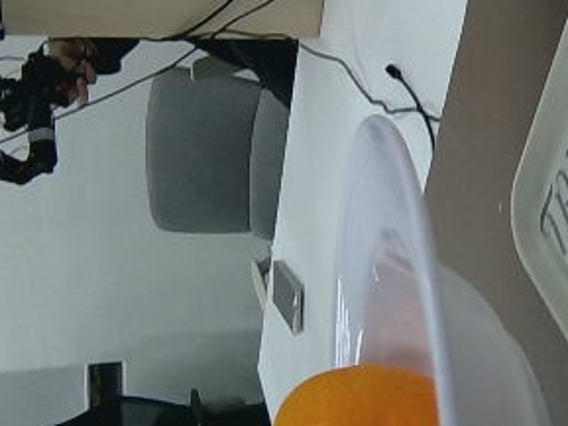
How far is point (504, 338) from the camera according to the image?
175 mm

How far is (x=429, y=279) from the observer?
0.567 ft

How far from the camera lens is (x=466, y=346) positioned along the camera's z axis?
16.8 centimetres

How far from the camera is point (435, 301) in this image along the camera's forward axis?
16.9 centimetres

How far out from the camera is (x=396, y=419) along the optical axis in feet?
0.701

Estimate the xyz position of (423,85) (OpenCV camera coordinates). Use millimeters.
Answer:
(116, -106, 746)

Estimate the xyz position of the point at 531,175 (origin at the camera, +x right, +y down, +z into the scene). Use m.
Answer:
(0.130, -0.020, 0.467)

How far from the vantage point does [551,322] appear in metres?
0.463

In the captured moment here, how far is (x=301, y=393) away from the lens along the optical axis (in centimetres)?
23.0

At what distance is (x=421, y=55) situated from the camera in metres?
0.761

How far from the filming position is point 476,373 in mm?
164
